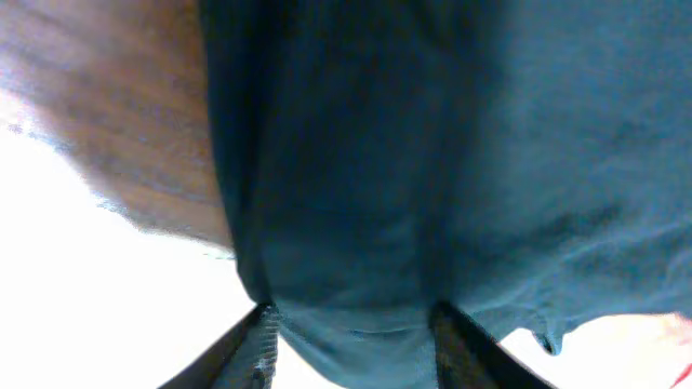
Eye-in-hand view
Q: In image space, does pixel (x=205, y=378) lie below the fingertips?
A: Yes.
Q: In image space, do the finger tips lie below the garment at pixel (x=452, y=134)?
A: Yes.
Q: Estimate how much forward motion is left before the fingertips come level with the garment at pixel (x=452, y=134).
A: 1.3 inches.
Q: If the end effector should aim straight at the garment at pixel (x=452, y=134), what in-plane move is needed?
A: Right by 1.3 inches; up by 1.6 inches.
